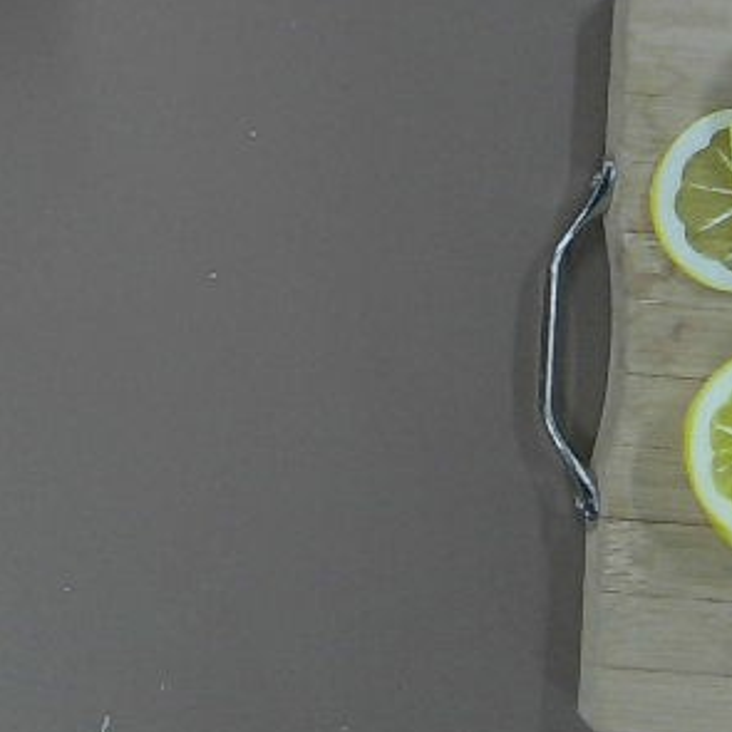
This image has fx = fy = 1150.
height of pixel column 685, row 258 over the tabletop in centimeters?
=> 1.7 cm
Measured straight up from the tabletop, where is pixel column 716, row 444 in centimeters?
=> 2.9 cm
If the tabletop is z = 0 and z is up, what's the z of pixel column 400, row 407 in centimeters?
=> 0.0 cm
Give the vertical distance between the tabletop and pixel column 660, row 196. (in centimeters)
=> 1.7 cm
